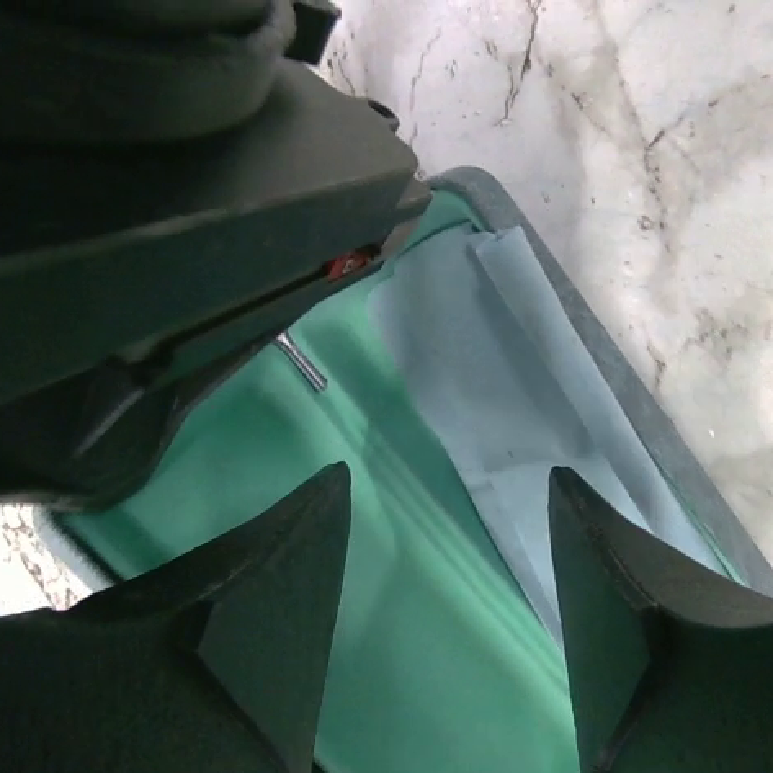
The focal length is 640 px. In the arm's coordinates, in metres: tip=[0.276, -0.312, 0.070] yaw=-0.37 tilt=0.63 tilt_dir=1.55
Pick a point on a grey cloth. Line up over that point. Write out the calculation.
Grey cloth: pixel (513, 396)
Going straight down, the gripper lands at: (492, 419)
Error right in the image ≈ 0.007 m
Error up in the image ≈ 0.008 m
Image right, in the arm's axes = (cos(yaw), sin(yaw)) = (cos(-0.37), sin(-0.37)) = (0.932, -0.362)
Image up, in the arm's axes = (-sin(yaw), cos(yaw)) = (0.362, 0.932)
Move = error right * image right + error up * image up = 0.007 * (0.932, -0.362) + 0.008 * (0.362, 0.932) = (0.009, 0.005) m
Target = tip + move = (0.276, -0.312) + (0.009, 0.005) = (0.285, -0.307) m
Length of the move = sqrt(0.009^2 + 0.005^2) = 0.010 m
Lined up before moving (within 0.02 m)? 0.010 < 0.02, so yes
